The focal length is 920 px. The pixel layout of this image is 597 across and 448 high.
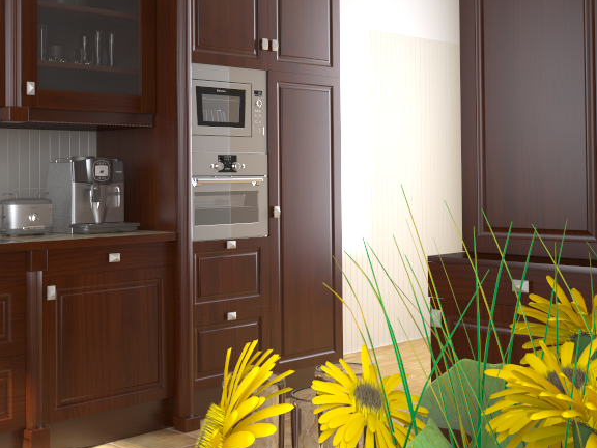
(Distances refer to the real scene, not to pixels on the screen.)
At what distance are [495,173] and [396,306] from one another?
3114 millimetres

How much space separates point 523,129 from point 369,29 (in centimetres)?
301

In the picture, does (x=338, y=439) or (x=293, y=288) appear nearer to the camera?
(x=338, y=439)

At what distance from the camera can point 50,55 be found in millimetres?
3496

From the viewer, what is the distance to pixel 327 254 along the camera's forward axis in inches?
177

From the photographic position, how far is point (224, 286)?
13.2 feet

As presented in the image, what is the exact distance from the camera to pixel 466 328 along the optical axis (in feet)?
8.88

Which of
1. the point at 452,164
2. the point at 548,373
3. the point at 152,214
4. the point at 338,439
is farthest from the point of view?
the point at 452,164

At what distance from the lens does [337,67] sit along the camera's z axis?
4.52 metres

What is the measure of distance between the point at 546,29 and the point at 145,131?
1888mm

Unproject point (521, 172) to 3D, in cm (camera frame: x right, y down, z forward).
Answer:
(66, -15, 274)

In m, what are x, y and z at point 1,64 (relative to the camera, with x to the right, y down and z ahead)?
(-1.11, -0.59, 3.35)

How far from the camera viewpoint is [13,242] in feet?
10.7

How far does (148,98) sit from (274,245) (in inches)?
35.9

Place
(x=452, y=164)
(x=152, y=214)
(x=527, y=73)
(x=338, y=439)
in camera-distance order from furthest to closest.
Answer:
(x=452, y=164)
(x=152, y=214)
(x=527, y=73)
(x=338, y=439)

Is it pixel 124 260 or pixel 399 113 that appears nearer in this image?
pixel 124 260

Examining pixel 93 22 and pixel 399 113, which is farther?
pixel 399 113

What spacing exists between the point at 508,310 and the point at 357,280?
297 cm

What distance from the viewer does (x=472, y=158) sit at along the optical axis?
9.38 feet

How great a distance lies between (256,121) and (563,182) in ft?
5.91

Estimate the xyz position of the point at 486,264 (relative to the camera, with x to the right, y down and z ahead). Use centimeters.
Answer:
(53, 11, 264)

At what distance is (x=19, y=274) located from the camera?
331 cm

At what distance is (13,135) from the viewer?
3895 mm
